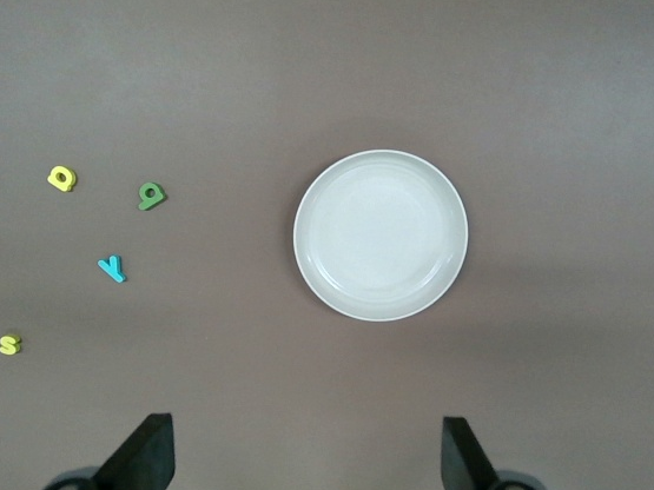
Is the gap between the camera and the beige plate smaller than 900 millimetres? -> yes
